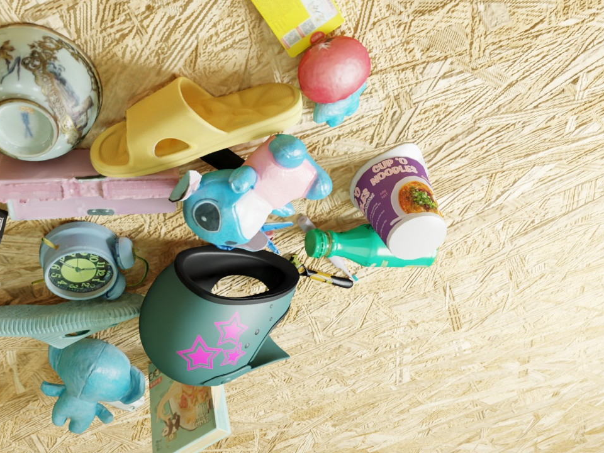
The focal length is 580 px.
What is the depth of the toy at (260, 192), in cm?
72.9
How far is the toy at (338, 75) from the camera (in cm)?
71.0
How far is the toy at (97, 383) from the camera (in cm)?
100.8
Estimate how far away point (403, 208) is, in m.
0.762
